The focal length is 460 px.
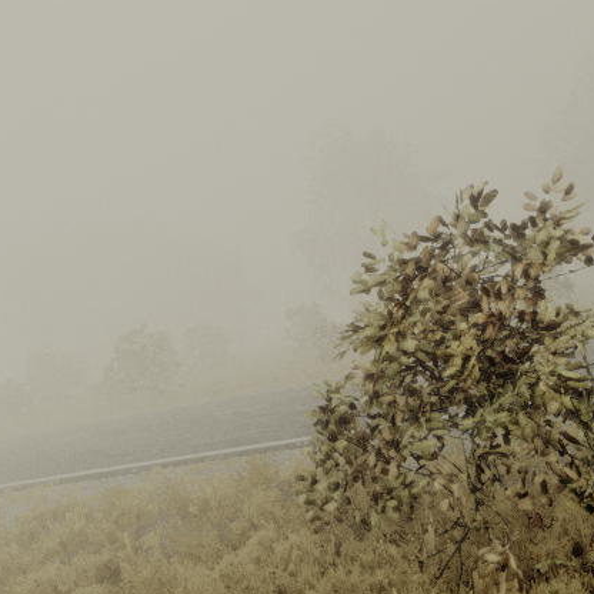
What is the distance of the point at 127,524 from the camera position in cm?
689

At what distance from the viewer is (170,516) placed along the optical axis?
741 centimetres

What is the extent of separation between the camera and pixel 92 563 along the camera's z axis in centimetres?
578

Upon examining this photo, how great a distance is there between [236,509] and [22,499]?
5943mm

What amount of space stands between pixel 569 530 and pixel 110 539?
234 inches

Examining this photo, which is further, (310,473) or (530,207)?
(310,473)

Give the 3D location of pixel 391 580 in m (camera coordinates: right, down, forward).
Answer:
(0.85, 2.53, 3.91)

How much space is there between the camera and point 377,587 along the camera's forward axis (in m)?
4.18

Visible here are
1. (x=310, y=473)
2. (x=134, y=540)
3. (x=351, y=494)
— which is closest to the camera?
(x=310, y=473)

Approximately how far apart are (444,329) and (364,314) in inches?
52.9

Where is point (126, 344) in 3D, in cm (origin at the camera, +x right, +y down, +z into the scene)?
(-791, 231, 2258)

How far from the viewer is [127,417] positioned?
17530 mm

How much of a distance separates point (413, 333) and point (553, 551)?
240cm

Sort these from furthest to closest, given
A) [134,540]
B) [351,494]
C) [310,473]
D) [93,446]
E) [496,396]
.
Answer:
1. [93,446]
2. [134,540]
3. [351,494]
4. [310,473]
5. [496,396]

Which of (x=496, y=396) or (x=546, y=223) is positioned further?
(x=546, y=223)

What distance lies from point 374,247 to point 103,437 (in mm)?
28306

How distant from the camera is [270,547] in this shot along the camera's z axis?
216 inches

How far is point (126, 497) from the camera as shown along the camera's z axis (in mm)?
6822

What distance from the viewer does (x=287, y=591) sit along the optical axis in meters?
4.55

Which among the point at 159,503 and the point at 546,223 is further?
the point at 159,503

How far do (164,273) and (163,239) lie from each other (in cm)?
406

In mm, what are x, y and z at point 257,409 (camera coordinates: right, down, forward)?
(-1083, 3263, 13325)
